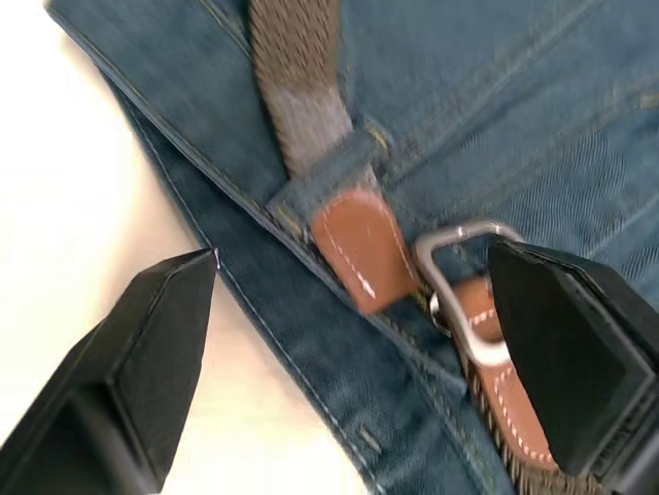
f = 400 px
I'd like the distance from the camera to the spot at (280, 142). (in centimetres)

13.1 centimetres from the camera.

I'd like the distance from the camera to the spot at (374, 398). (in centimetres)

12.4 centimetres from the camera.

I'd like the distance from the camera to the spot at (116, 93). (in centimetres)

13.7 centimetres from the camera.

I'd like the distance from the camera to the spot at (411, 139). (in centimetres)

14.1 centimetres from the camera.

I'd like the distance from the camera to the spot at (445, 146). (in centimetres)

14.3 centimetres from the camera.

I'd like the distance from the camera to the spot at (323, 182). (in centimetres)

12.6 centimetres from the camera.

